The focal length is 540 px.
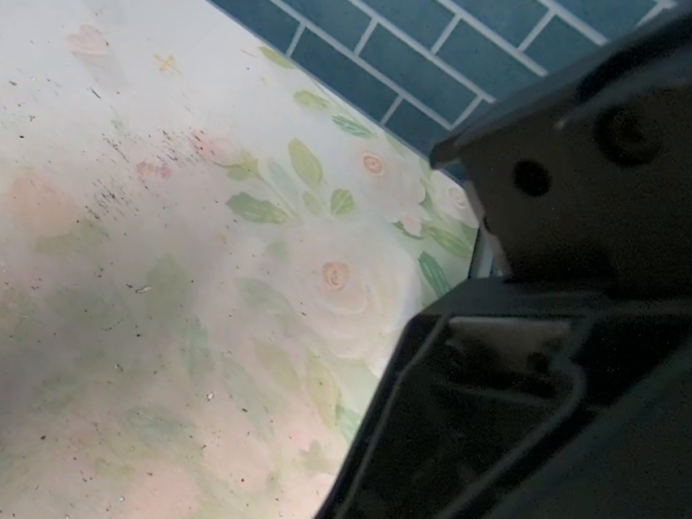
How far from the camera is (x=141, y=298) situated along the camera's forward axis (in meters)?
0.323

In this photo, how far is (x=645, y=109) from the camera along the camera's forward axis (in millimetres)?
81

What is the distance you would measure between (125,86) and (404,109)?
0.992 ft

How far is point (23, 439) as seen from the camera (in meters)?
0.234

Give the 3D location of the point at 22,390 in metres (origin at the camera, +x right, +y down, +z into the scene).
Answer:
(-0.167, 0.061, 0.247)

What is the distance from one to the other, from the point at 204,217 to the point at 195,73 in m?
0.152

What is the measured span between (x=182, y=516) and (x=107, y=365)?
90 mm

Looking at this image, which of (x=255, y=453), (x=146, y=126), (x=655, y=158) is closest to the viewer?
(x=655, y=158)

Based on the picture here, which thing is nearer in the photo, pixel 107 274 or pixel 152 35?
pixel 107 274

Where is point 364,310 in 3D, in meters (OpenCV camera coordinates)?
(0.011, 0.039, 0.433)

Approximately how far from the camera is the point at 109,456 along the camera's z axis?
255 millimetres

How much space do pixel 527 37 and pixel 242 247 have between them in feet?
1.083

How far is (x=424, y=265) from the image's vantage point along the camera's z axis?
1.667 ft

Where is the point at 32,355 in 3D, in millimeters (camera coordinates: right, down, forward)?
(-168, 46, 261)

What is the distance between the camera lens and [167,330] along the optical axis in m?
0.321

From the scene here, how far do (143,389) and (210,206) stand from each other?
0.509ft

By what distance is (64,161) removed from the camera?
1.145ft

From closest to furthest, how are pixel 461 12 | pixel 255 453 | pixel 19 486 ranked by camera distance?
pixel 19 486 < pixel 255 453 < pixel 461 12

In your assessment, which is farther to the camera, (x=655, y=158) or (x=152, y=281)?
(x=152, y=281)

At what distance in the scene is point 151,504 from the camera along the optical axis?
0.254m

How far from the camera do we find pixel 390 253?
49.1 cm

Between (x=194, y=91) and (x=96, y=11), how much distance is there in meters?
0.102

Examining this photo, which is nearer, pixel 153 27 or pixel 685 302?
pixel 685 302
